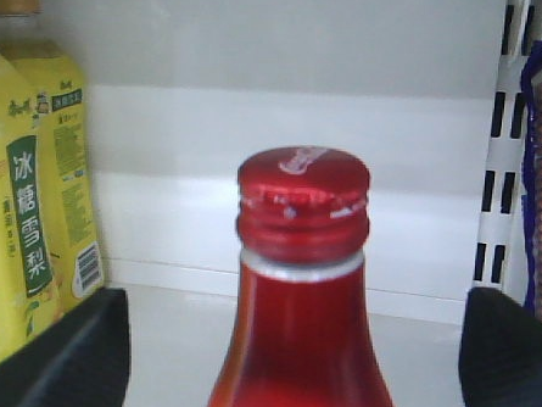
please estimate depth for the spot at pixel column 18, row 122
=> Measured from the camera, the spot at pixel column 18, row 122 is 33.8 centimeters away.
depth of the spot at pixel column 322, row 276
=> Relative to the camera, the spot at pixel column 322, row 276 sits at a depth of 12.3 centimeters.
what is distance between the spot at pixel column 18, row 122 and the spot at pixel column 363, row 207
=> A straight line from the spot at pixel column 18, row 122 to the spot at pixel column 363, row 207 would be 26.8 centimeters long.
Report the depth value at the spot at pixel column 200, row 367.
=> The distance between the camera and the spot at pixel column 200, row 367 comes out to 38.3 centimeters.
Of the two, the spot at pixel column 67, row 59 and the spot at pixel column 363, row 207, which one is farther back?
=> Of the two, the spot at pixel column 67, row 59 and the spot at pixel column 363, row 207, the farther is the spot at pixel column 67, row 59.
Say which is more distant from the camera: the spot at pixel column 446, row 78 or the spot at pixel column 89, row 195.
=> Of the two, the spot at pixel column 446, row 78 and the spot at pixel column 89, row 195, the farther is the spot at pixel column 89, row 195.
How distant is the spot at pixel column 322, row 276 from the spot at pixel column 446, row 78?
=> From the spot at pixel column 446, row 78 to the spot at pixel column 322, row 276 it is 27.9 centimeters.
